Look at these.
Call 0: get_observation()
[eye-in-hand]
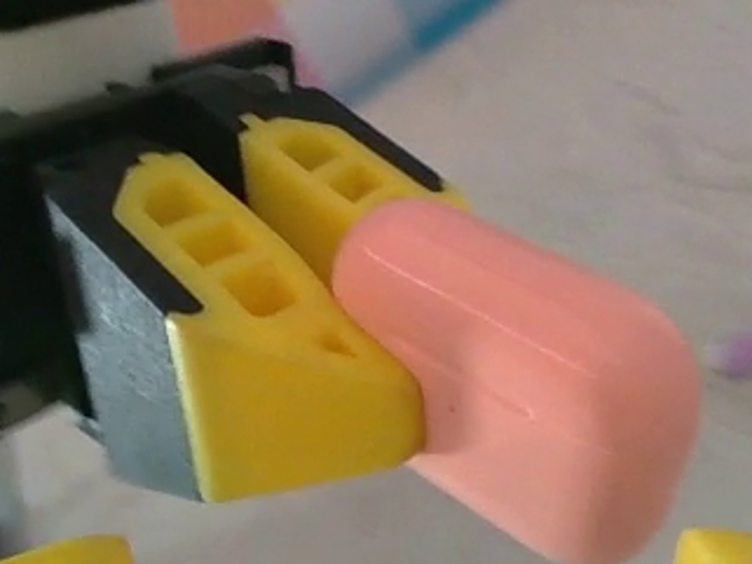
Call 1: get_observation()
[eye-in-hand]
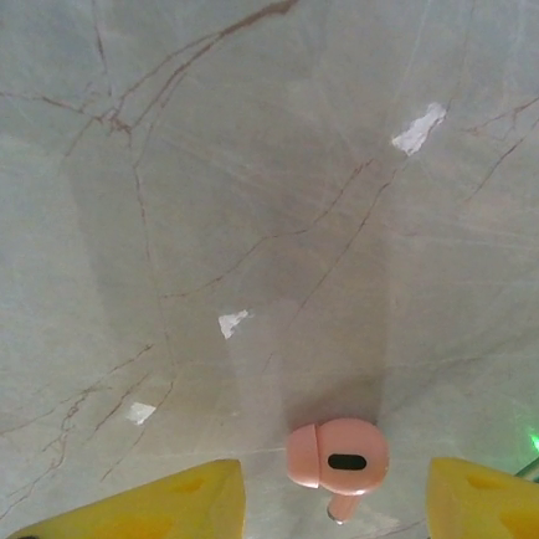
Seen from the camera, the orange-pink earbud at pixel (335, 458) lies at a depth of 9.6 cm.
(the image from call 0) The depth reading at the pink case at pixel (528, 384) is 12.1 cm.
